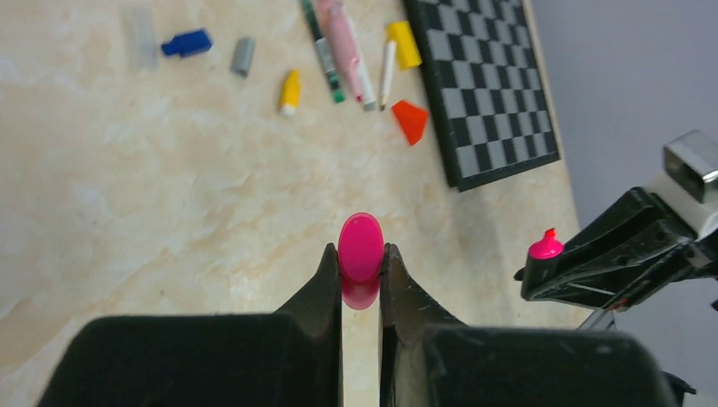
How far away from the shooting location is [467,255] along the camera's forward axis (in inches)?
17.75

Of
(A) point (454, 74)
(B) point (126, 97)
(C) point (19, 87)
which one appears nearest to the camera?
(C) point (19, 87)

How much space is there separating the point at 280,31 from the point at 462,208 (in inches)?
11.24

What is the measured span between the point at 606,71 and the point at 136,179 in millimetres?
786

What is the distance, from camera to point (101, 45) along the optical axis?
0.770 ft

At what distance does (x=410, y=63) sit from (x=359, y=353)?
30.8cm

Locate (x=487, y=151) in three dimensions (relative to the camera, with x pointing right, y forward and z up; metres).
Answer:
(0.167, 0.476, 0.067)

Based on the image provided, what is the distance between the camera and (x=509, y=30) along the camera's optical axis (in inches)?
22.51

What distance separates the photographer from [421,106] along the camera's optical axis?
1.424 ft

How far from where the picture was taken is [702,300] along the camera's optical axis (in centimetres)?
62.6

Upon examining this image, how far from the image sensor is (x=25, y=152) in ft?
0.670

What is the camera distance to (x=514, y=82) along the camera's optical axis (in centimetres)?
55.7

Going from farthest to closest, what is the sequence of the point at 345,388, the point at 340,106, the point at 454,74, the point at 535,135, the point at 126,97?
the point at 535,135, the point at 454,74, the point at 340,106, the point at 345,388, the point at 126,97

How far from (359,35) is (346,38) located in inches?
1.93

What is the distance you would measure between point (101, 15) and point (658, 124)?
2.615ft

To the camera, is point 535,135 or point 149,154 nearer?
point 149,154

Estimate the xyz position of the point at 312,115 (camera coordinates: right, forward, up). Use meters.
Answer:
(-0.041, 0.332, 0.079)

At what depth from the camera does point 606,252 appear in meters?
0.305

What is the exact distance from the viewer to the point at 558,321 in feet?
1.901

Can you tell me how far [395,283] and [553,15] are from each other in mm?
841

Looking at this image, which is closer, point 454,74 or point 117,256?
point 117,256

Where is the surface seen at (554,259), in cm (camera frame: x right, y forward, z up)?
(15.7, 29.2, -4.5)
